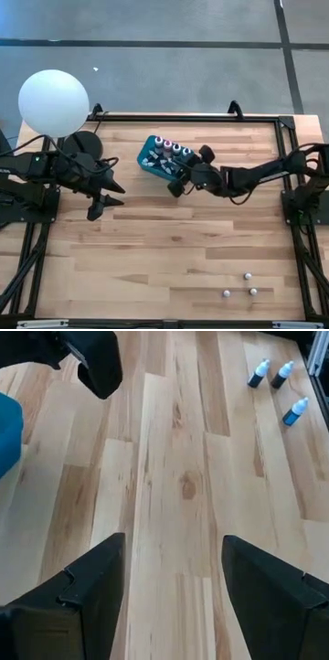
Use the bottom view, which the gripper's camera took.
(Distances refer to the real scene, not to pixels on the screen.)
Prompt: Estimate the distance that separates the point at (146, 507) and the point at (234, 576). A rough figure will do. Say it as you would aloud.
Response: twenty-six centimetres

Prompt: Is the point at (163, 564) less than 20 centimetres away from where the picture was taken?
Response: no

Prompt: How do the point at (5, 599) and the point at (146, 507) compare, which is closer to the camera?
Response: the point at (5, 599)

